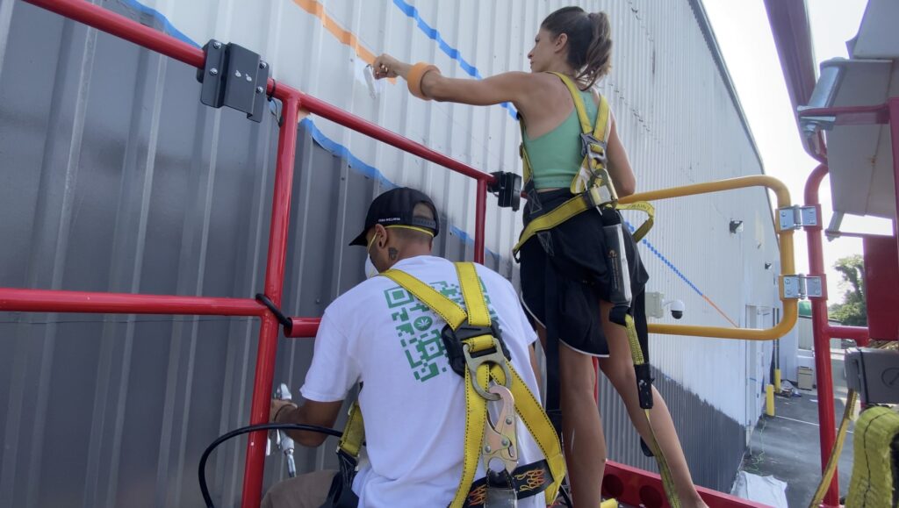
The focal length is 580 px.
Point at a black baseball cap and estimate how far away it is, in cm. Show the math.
Position in the image: (398, 212)
Opposite edges: (349, 242), (434, 203)
Apparent size = √((434 − 349)² + (242 − 203)²) = 94 px
Physical size ≈ 25.8 cm
Depth = focal length × physical size / apparent size = 580 × 25.8 / 94 = 159.2 cm
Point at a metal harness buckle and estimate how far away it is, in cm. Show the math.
Position in the image: (501, 432)
Opposite edges: (502, 386), (507, 471)
Apparent size = √((507 − 502)² + (471 − 386)²) = 85 px
Physical size ≈ 18.5 cm
Depth = focal length × physical size / apparent size = 580 × 18.5 / 85 = 126.2 cm
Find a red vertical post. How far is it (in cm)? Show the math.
Position in the image: (822, 337)
Opposite edges: (816, 168), (832, 504)
Apparent size = √((832 − 816)² + (504 − 168)²) = 336 px
Physical size ≈ 117.2 cm
Depth = focal length × physical size / apparent size = 580 × 117.2 / 336 = 202.3 cm
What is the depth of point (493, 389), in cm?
125.6
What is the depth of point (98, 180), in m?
1.51
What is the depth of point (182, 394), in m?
1.67
